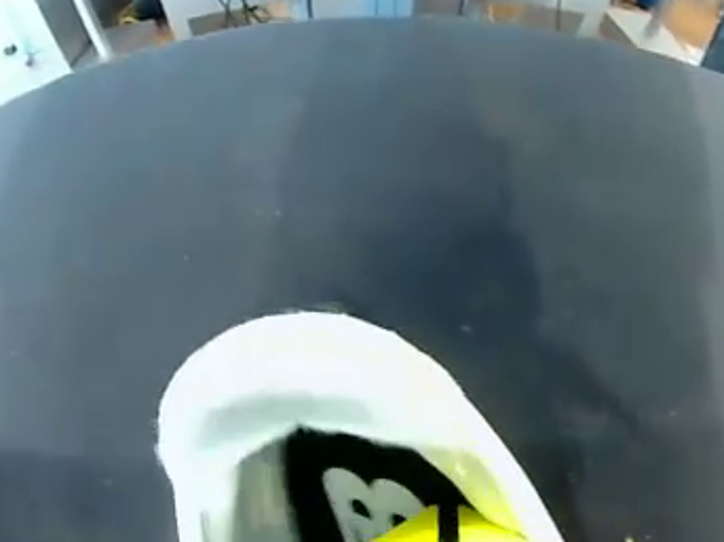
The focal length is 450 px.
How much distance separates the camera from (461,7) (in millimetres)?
610

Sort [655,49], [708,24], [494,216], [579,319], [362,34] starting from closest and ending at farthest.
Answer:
1. [579,319]
2. [494,216]
3. [362,34]
4. [655,49]
5. [708,24]

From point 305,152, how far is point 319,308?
90 millimetres

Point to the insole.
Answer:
(345,500)

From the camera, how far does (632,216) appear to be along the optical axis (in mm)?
205

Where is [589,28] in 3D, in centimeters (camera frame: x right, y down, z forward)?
(54.8, -66.7, 94.0)

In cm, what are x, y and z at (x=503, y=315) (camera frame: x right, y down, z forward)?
(6.0, 1.9, 18.4)

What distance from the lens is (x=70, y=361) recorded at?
18.9 cm

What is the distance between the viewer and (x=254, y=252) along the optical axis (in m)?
0.206

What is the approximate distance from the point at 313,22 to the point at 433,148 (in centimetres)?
15.6

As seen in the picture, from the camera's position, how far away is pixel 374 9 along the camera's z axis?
0.549 m

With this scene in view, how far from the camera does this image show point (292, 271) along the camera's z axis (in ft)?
0.657

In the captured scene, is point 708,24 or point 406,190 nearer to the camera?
point 406,190

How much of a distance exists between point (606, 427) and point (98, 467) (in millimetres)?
229

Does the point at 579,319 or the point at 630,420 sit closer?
the point at 630,420

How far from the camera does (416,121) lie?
0.238 m

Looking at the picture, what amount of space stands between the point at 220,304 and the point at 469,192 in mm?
129

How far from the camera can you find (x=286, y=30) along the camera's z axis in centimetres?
29.0
